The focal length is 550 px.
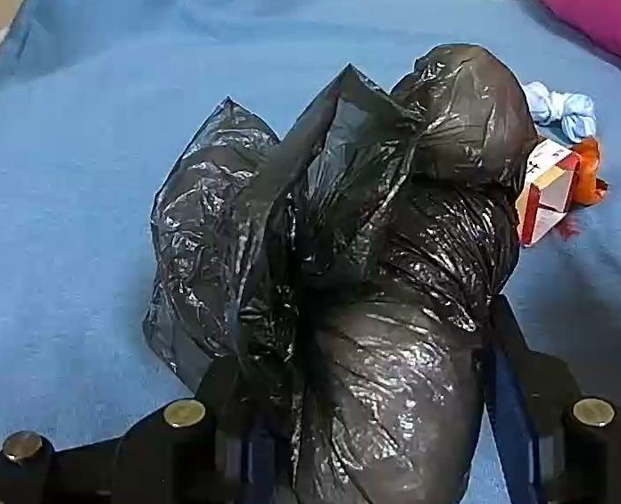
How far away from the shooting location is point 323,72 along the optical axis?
1.576ft

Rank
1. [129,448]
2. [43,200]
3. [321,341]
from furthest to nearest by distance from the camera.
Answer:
[43,200]
[321,341]
[129,448]

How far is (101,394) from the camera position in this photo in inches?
9.81

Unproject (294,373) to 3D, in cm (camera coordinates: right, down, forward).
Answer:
(-0.3, 2.3, 10.1)

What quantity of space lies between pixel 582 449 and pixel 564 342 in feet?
0.69

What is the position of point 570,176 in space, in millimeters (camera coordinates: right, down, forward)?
(153, -42, 296)

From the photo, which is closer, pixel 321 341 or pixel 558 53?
pixel 321 341

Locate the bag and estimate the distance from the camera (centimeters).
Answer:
[374,272], 10.0 centimeters

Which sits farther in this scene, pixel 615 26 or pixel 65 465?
pixel 615 26

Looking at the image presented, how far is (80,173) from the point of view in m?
0.37

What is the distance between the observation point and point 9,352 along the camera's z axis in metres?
0.26

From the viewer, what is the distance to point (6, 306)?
0.28m

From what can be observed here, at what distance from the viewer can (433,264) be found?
3.97 inches

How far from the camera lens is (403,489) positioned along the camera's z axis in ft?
0.29

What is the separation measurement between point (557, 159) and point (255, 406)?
25.9cm

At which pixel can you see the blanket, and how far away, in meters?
(26, 183), 0.363 meters

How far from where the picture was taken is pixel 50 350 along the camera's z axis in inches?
10.45

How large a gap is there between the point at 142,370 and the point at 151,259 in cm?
7.8

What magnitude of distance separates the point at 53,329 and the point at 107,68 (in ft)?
1.05
